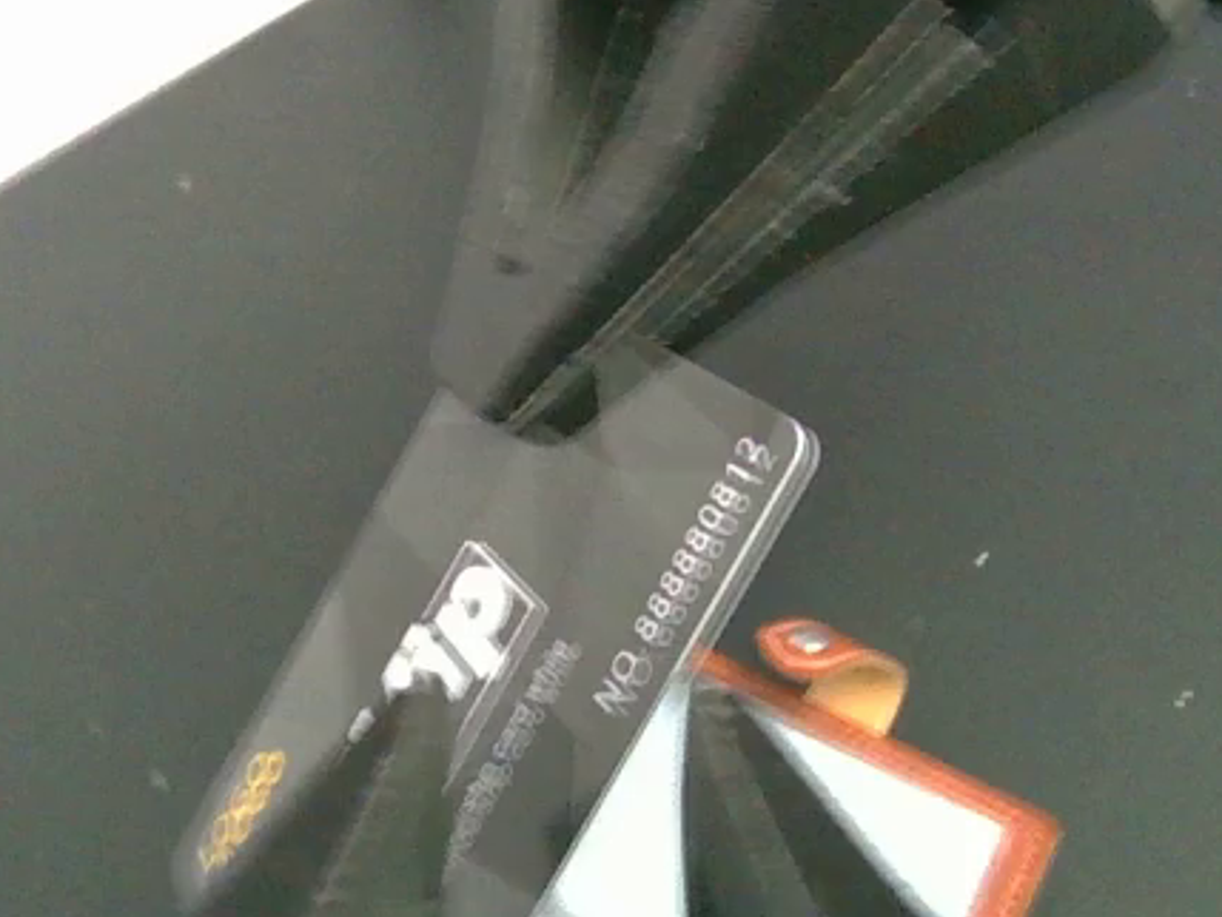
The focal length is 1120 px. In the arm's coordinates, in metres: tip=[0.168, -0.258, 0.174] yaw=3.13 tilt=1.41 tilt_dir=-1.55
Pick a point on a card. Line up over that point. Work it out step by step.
Card: at (545, 579)
Going straight down, the gripper lands at: (569, 760)
Offset right in the image ≈ -0.002 m
Offset up in the image ≈ 0.018 m
Image right, in the arm's axes = (cos(yaw), sin(yaw)) = (cos(3.13), sin(3.13)) = (-1.000, 0.012)
Image up, in the arm's axes = (-sin(yaw), cos(yaw)) = (-0.012, -1.000)
Move = offset right × image right + offset up × image up = -0.002 × (-1.000, 0.012) + 0.018 × (-0.012, -1.000) = (0.002, -0.018) m
Goal = tip + move = (0.168, -0.258) + (0.002, -0.018) = (0.170, -0.276) m
Length of the move = √(0.002² + (-0.018)²) = 0.018 m
Already lined up (within 0.02 m)? 0.018 < 0.02, so yes
